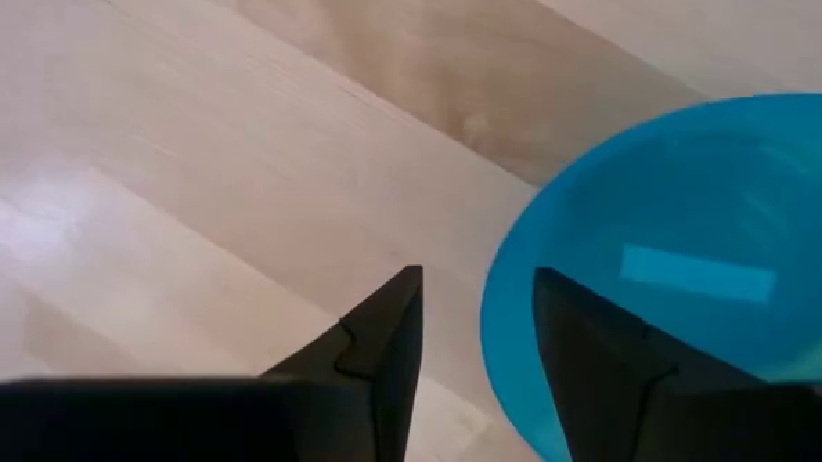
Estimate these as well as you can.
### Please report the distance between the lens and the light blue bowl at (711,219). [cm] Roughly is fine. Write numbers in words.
thirteen centimetres

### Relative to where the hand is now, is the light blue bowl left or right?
right

